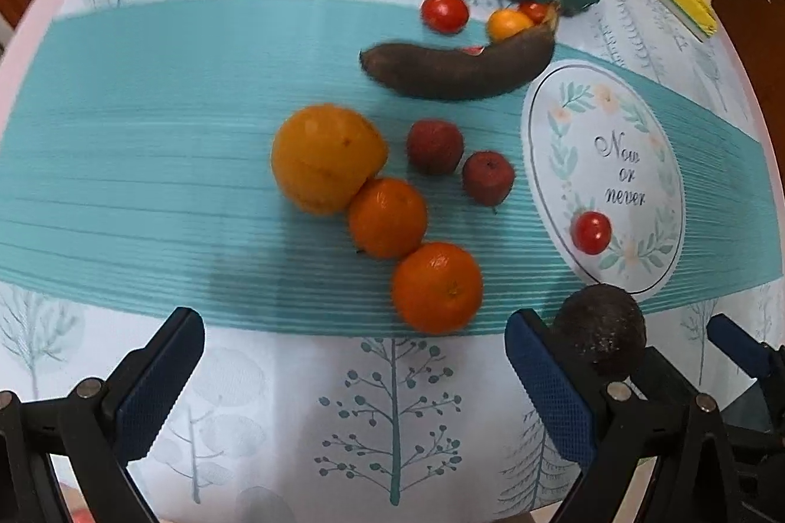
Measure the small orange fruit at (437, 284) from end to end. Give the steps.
Real size ≈ 4.3 cm
Endpoints: (437, 242), (437, 333)
Size in pixels = 333 - 242 = 91 px
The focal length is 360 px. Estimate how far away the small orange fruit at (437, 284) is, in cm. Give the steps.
Depth = focal length × real size / size in pixels = 360 × 4.3 / 91 = 17.0 cm
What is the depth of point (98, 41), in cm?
20.9
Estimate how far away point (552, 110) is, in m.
0.23
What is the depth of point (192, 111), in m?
0.20
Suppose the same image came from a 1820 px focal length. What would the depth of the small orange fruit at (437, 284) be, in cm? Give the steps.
Depth = focal length × real size / size in pixels = 1820 × 4.3 / 91 = 86.0 cm
